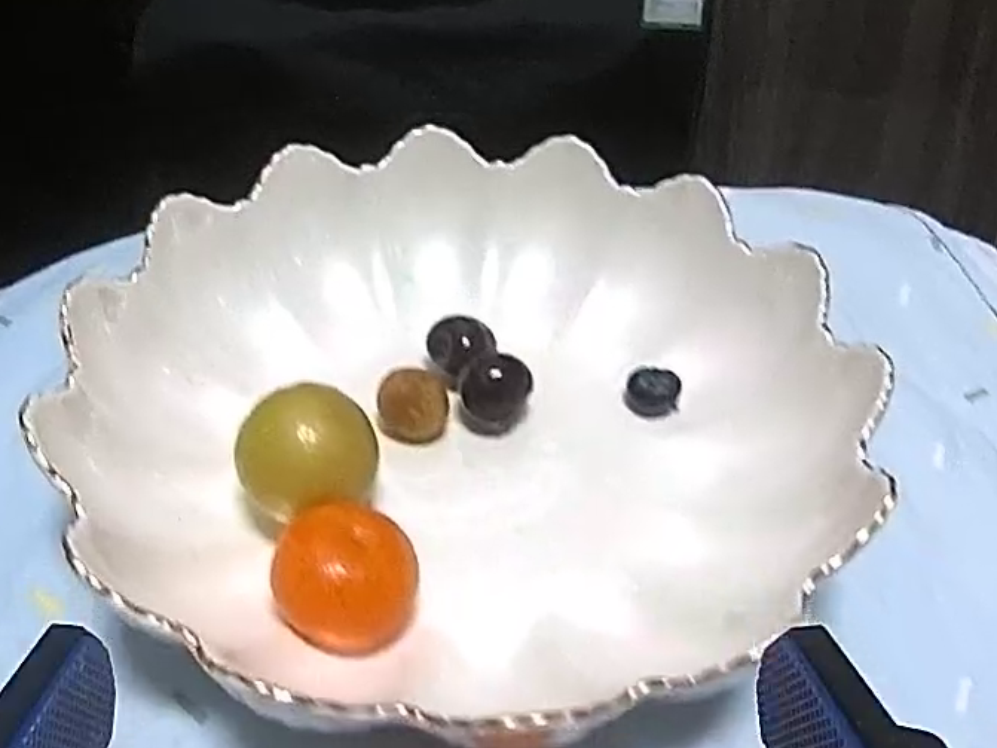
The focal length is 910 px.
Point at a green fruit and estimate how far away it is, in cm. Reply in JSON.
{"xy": [309, 446], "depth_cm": 28.2}
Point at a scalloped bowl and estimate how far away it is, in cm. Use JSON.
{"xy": [606, 561], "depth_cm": 29.6}
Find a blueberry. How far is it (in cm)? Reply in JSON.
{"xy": [491, 387], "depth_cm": 33.3}
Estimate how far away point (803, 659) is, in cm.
9.8
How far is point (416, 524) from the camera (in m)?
0.310
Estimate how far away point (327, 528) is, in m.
0.263
